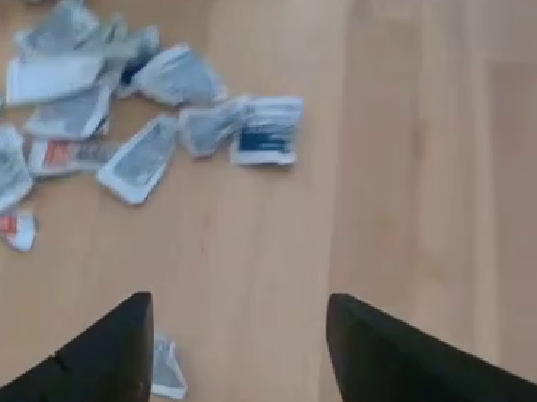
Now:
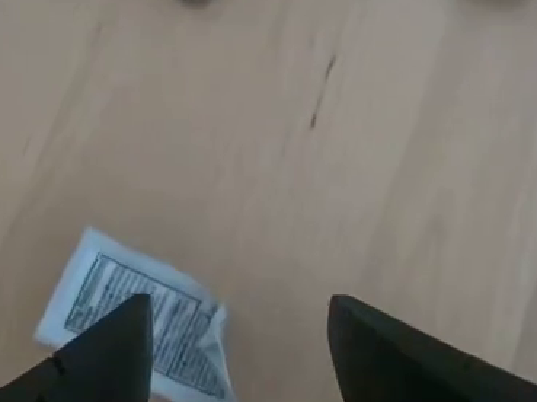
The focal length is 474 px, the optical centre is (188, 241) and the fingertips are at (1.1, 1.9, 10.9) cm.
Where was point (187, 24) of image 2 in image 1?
[133, 217]
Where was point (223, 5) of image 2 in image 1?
[149, 205]
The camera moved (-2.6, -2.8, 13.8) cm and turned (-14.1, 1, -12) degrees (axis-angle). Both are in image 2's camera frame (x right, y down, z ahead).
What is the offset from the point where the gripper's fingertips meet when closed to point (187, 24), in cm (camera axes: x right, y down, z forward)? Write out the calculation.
Same point in image 1: (133, 217)
Lens distortion: small
With the camera's turn undone = (133, 217) rotated by (14.1, -1, 12) degrees = (141, 84)
Disparity in y = 84 - 24 = 60 px
Pixels from centre = 84 - 241 = -157 px
Depth = (focal length * move down - pixels from centre * move ahead) / disparity = (474 * (-2.8) - (-157) * 13.8) / 60 = (-1327.2 - (-2166.6)) / 60 = 839.4 / 60 = 14.0 cm
Right of the camera = (x - centre x) * depth / focal length = (187 - 188) * 14.0 / 474 = 0.0 cm
Down from the camera = (y - centre y) * depth / focal length = (24 - 241) * 14.0 / 474 = -6.4 cm
From the fingertips = (right, down, depth) - fingertips = (0.0, -6.4, 14.0) - (1.1, 1.9, 10.9) = (-1.1, -8.3, 3.1) cm
Is that point where the fingertips would close? no
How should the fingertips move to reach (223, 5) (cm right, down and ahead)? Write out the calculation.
Same point in image 1: (149, 205)
Lens distortion: small
With the camera's turn undone = (149, 205) rotated by (14.1, -1, 12) degrees = (160, 75)
Disparity in y = 75 - 5 = 70 px
Pixels from centre = 75 - 241 = -166 px
Depth = (focal length * move down - pixels from centre * move ahead) / disparity = (474 * (-2.8) - (-166) * 13.8) / 70 = (-1327.2 - (-2290.8)) / 70 = 963.6 / 70 = 13.8 cm
Right of the camera = (x - centre x) * depth / focal length = (223 - 188) * 13.8 / 474 = 1.0 cm
Down from the camera = (y - centre y) * depth / focal length = (5 - 241) * 13.8 / 474 = -6.9 cm
From the fingertips = (right, down, depth) - fingertips = (1.0, -6.9, 13.8) - (1.1, 1.9, 10.9) = (-0.1, -8.8, 2.9) cm
Is that point where the fingertips would close? no
